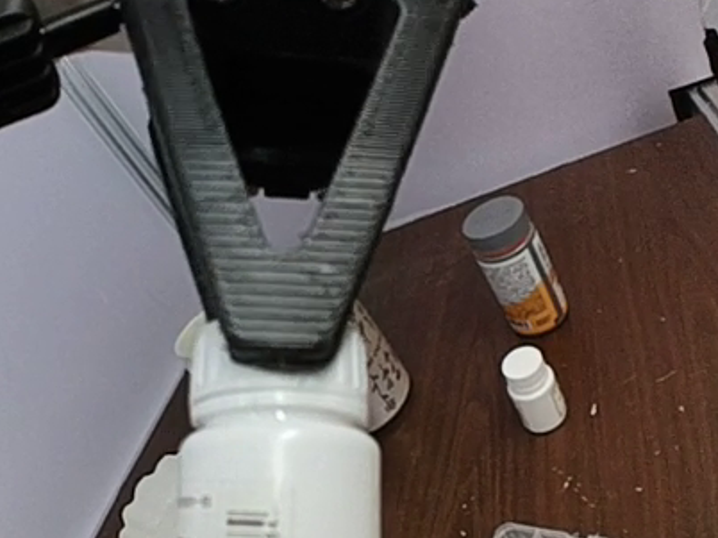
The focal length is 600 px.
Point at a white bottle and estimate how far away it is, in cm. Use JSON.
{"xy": [279, 483], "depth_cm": 8.0}
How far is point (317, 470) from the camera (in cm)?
8.2
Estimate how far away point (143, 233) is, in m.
0.874
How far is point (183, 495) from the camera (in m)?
0.087
